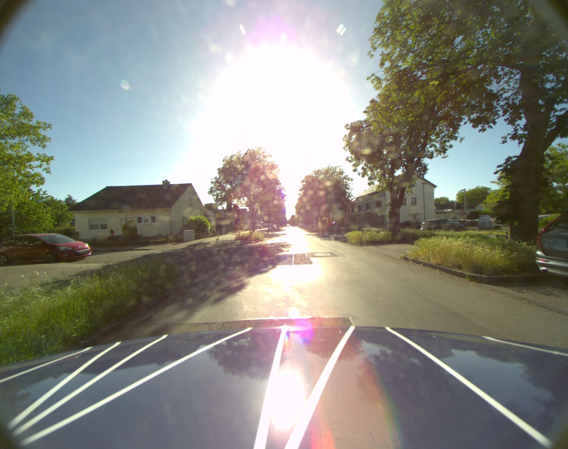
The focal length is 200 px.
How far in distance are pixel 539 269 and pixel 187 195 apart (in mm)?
27760

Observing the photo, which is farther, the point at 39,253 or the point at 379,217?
the point at 379,217

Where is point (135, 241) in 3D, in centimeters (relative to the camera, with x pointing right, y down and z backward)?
(-1284, 125, -1707)

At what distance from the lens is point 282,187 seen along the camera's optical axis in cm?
2390

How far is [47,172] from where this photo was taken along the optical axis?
28.9 ft

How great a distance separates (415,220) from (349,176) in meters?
15.7

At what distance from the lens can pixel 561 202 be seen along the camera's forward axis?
30971 millimetres

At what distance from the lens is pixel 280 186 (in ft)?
76.8

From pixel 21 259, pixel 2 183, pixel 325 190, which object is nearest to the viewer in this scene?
pixel 2 183

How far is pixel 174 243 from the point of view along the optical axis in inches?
723

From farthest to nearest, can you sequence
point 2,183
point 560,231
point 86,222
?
point 86,222 → point 2,183 → point 560,231

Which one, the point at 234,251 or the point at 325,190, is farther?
the point at 325,190

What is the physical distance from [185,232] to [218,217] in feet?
49.0

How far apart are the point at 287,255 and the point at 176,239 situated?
46.1 ft

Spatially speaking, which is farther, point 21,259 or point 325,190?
point 325,190

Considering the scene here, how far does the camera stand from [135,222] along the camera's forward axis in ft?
71.4

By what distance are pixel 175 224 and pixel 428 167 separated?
2340 cm

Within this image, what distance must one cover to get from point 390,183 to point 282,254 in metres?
8.81

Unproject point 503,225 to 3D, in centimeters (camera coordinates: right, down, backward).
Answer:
(696, -3, -636)

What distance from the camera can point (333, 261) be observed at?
863 centimetres

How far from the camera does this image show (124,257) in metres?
11.9

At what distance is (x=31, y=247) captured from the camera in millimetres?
10067

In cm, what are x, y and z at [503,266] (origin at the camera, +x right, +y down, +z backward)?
(571, 104, -521)
